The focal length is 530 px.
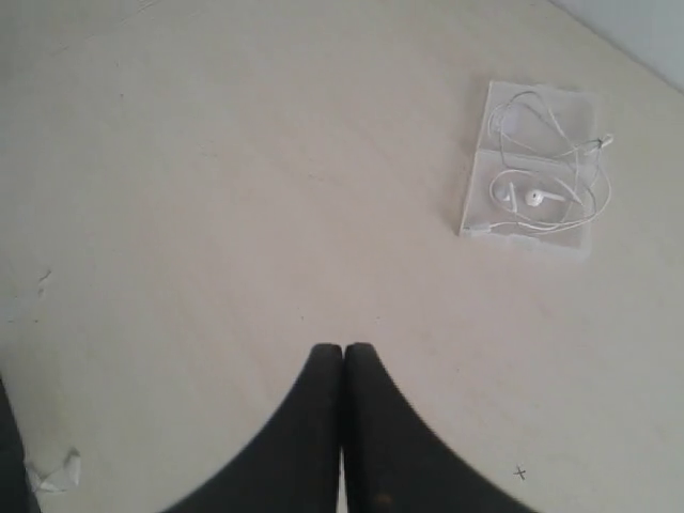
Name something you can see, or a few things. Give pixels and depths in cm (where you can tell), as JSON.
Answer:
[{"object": "case", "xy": [478, 192], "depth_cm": 52.0}, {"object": "cable", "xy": [547, 172]}, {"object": "small crumpled white scrap", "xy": [57, 473], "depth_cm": 43.2}]

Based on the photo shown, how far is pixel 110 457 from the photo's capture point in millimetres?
435

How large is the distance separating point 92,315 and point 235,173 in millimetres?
197

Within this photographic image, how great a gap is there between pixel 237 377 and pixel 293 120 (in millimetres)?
288

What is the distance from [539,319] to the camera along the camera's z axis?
0.46 metres

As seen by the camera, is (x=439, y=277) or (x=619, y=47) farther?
(x=619, y=47)

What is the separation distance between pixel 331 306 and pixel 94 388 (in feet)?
0.72

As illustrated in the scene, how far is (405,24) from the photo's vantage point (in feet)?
2.11

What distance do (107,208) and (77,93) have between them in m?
0.18

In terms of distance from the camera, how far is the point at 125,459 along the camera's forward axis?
0.43m

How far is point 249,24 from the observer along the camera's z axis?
0.67 metres

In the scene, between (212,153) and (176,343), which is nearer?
(176,343)

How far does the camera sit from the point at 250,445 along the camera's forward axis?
0.252 feet

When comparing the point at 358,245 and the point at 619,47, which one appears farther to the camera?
the point at 619,47

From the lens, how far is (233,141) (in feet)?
1.92

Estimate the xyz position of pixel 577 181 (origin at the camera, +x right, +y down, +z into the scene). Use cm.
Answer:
(23.1, -5.3, 51.5)

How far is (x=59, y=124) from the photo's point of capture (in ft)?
2.04

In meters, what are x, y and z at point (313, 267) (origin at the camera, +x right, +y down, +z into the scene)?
(-0.025, 0.031, 0.501)
